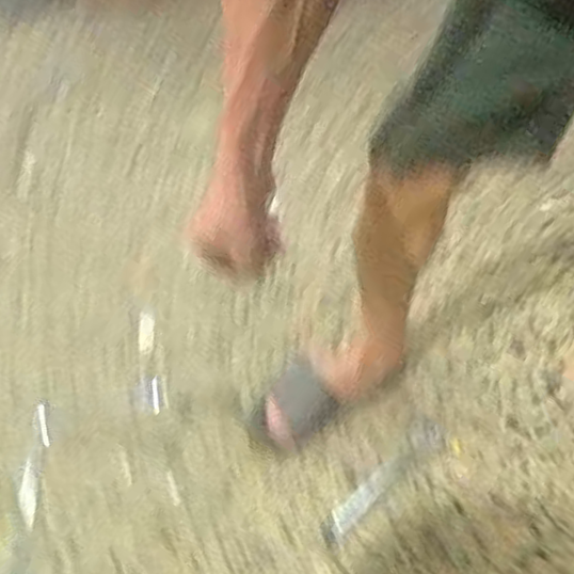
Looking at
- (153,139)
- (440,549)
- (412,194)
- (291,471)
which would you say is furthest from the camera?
(153,139)

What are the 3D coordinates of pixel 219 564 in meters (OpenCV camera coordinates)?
(-0.085, 0.351, 0.908)

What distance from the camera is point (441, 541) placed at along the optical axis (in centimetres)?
88.0

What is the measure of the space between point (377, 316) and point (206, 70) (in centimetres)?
87.2

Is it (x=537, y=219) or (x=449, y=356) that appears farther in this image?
(x=537, y=219)

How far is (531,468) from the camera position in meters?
0.94

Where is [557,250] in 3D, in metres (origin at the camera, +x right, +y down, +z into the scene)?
(0.452, -0.061, 1.193)

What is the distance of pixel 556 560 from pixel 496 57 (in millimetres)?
605

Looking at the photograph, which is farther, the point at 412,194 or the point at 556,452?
the point at 556,452

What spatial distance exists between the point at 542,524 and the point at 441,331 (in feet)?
1.07

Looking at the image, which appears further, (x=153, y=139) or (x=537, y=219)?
(x=153, y=139)

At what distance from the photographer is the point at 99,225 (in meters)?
1.34

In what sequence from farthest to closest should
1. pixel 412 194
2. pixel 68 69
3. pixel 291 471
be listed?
1. pixel 68 69
2. pixel 291 471
3. pixel 412 194

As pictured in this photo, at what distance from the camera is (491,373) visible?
1044 millimetres

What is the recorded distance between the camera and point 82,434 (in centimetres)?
104.6

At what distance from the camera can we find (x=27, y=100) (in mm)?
1589

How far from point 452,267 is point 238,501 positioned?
0.52 meters

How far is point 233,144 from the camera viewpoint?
551 millimetres

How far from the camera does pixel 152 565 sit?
2.989ft

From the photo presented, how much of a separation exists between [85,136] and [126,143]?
0.388 ft

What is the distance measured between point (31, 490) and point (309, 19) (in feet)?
2.53

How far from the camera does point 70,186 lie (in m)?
1.45

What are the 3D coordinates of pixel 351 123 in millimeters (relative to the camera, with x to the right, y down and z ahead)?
(130, -328, 1461)
